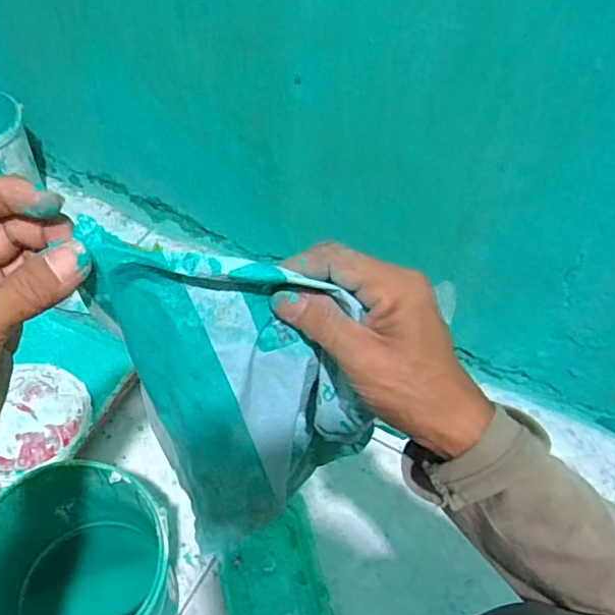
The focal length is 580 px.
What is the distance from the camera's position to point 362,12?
0.647 metres

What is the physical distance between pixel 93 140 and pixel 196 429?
80.3 centimetres

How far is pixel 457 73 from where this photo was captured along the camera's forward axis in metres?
0.642

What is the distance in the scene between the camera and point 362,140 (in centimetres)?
74.0

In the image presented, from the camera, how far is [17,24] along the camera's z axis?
0.884 meters

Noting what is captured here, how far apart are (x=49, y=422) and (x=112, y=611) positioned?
0.247 metres

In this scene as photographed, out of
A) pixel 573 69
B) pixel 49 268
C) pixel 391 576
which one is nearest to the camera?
pixel 49 268

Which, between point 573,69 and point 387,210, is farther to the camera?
point 387,210

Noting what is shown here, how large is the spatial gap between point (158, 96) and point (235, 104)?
13.8 centimetres

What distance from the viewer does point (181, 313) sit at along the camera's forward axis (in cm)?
28.7

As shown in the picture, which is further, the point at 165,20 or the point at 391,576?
the point at 165,20

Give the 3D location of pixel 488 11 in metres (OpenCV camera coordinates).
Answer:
(0.164, -0.274, 0.593)

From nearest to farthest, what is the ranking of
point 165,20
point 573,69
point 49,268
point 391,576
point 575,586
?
1. point 49,268
2. point 575,586
3. point 573,69
4. point 391,576
5. point 165,20

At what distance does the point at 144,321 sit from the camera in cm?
28.2

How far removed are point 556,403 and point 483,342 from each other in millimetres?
133

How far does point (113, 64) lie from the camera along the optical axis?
85.3 cm

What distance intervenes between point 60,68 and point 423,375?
33.93 inches

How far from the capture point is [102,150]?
986 mm

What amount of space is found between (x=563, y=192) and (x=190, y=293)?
0.516 metres

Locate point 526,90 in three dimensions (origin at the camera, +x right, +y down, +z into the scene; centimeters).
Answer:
(20.9, -21.0, 61.9)

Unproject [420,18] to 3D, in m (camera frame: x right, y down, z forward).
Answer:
(0.108, -0.286, 0.626)

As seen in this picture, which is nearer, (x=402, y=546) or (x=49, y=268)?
(x=49, y=268)

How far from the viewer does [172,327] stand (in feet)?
0.936
